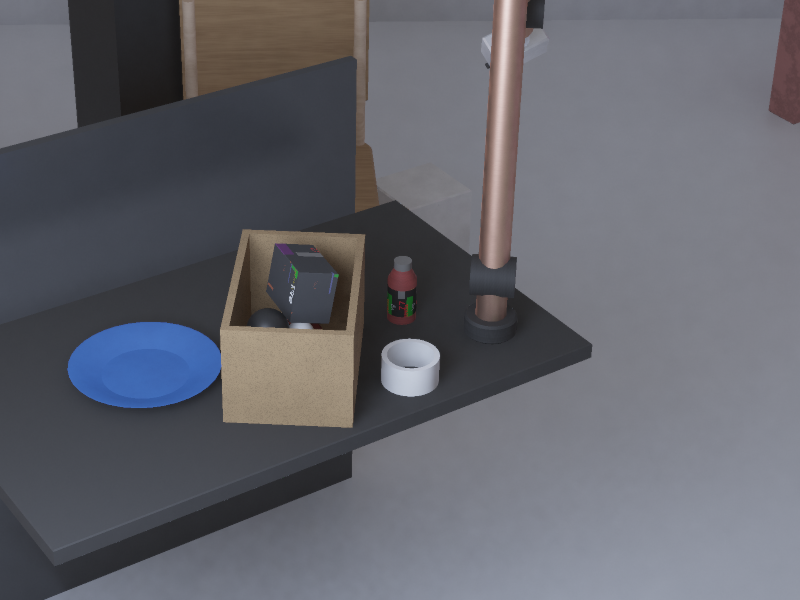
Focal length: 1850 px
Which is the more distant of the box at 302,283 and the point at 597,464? the point at 597,464
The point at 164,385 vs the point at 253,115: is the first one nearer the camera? yes
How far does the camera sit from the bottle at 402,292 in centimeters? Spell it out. three hundred six centimetres
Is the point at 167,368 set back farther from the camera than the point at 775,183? no
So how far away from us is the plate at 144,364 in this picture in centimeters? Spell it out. two hundred ninety-seven centimetres
